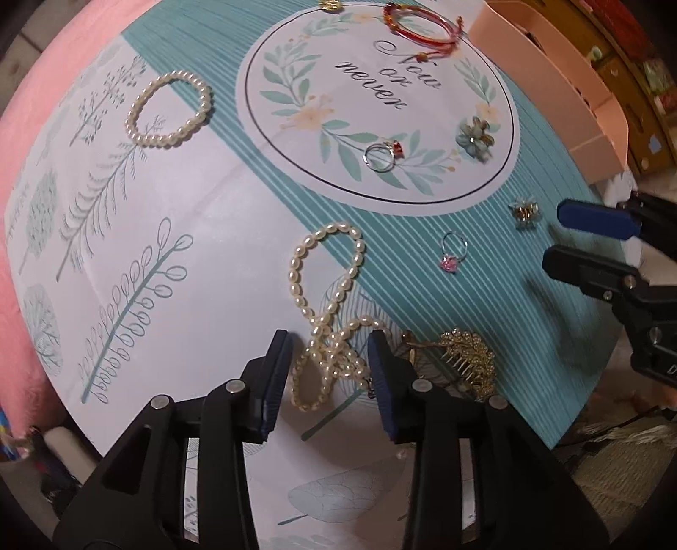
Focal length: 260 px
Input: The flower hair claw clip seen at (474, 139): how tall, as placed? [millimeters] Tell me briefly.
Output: The flower hair claw clip seen at (474, 139) stands 15mm high.
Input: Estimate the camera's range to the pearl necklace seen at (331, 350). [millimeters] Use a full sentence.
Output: The estimated depth of the pearl necklace seen at (331, 350) from the camera is 128mm.
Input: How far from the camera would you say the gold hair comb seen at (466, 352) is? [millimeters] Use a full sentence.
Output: The gold hair comb seen at (466, 352) appears at a camera distance of 127mm.
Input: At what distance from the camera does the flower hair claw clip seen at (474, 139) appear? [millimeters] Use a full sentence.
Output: The flower hair claw clip seen at (474, 139) appears at a camera distance of 124mm.
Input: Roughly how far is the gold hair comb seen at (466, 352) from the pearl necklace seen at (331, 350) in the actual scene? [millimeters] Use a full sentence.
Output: The vector from the gold hair comb seen at (466, 352) to the pearl necklace seen at (331, 350) has a length of 76mm.
